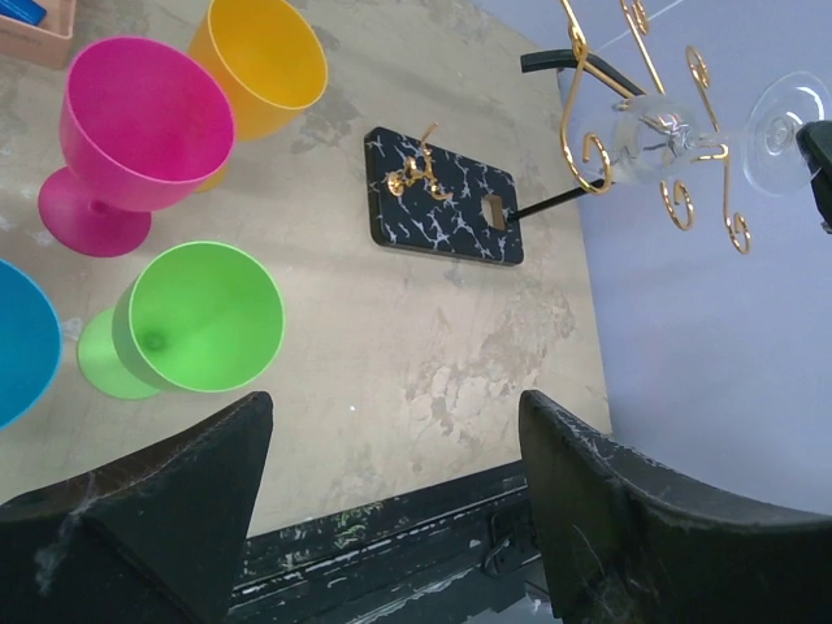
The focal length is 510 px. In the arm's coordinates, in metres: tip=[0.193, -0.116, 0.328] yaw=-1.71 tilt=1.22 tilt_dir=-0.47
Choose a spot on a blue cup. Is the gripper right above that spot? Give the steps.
Blue cup: at (30, 325)
Spot straight below the gripper: (122, 429)
Error right in the picture ≈ -0.076 m
Error up in the picture ≈ 0.043 m
Picture right, in the arm's axes = (cos(yaw), sin(yaw)) = (cos(-1.71), sin(-1.71)) = (-0.139, -0.990)
Picture up, in the arm's axes = (-sin(yaw), cos(yaw)) = (0.990, -0.139)
Move = error right × picture right + error up × picture up = -0.076 × (-0.139, -0.990) + 0.043 × (0.990, -0.139) = (0.053, 0.069) m
New position = tip + move = (0.193, -0.116) + (0.053, 0.069) = (0.246, -0.047) m
Length of the move = √(0.053² + 0.069²) = 0.087 m
Lined up (within 0.02 m)? 0.087 ≥ 0.02, so no
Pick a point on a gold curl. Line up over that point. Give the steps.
Gold curl: at (680, 191)
Spot straight below the gripper: (122, 429)
Error right in the picture ≈ 0.346 m
Error up in the picture ≈ 0.208 m
Picture right, in the arm's axes = (cos(yaw), sin(yaw)) = (cos(-1.71), sin(-1.71)) = (-0.139, -0.990)
Picture up, in the arm's axes = (-sin(yaw), cos(yaw)) = (0.990, -0.139)
Move = error right × picture right + error up × picture up = 0.346 × (-0.139, -0.990) + 0.208 × (0.990, -0.139) = (0.158, -0.371) m
New position = tip + move = (0.193, -0.116) + (0.158, -0.371) = (0.351, -0.487) m
Length of the move = √(0.158² + (-0.371)²) = 0.403 m
Lined up to begin with (within 0.02 m)? 0.403 ≥ 0.02, so no
